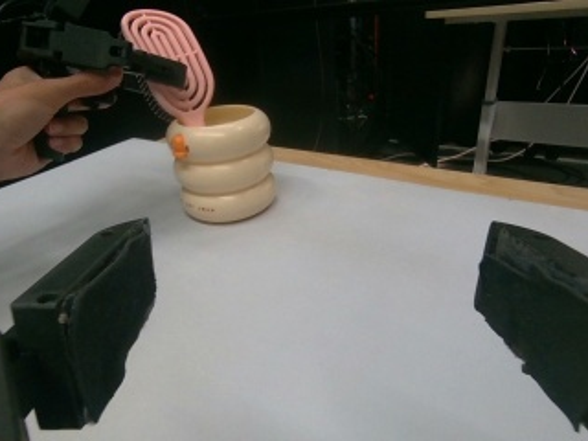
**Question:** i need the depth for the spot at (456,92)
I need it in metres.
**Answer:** 1.762 metres

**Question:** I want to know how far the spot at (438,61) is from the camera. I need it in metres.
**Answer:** 1.667 metres

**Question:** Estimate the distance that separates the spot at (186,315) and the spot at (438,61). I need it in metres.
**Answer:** 1.697 metres

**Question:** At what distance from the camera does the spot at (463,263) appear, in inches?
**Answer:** 12.4 inches

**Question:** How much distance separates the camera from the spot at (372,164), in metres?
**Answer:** 0.555 metres

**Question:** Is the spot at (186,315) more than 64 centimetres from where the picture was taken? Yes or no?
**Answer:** no

